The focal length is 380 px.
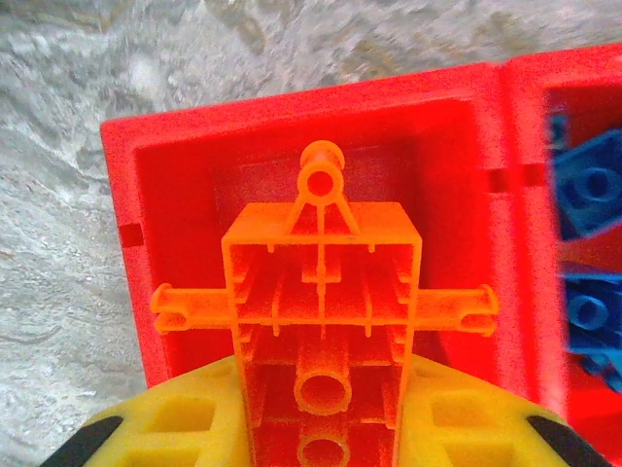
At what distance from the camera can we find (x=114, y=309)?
198 mm

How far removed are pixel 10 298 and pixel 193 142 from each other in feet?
0.526

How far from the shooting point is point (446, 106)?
11.8cm

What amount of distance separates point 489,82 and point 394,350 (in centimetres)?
8.6

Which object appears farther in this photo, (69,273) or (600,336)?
(69,273)

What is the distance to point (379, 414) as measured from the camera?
63 millimetres

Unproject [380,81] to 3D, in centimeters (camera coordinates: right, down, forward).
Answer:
(1.9, -4.5, 11.1)

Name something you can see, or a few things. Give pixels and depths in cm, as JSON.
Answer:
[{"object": "orange brick", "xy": [322, 292], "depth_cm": 6.2}]

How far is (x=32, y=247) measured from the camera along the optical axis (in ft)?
0.642

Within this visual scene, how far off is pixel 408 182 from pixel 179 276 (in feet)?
0.373

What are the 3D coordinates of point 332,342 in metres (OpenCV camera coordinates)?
(0.003, 0.020, 0.070)

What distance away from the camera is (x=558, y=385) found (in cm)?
11.7

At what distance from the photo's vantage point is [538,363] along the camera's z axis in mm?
116

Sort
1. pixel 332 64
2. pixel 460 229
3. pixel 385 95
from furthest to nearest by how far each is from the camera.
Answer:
pixel 332 64 → pixel 460 229 → pixel 385 95

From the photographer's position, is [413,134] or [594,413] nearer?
[413,134]

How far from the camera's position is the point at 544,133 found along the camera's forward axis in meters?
0.110

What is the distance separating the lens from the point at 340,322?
0.208 ft

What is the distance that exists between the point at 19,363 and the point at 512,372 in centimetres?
23.6
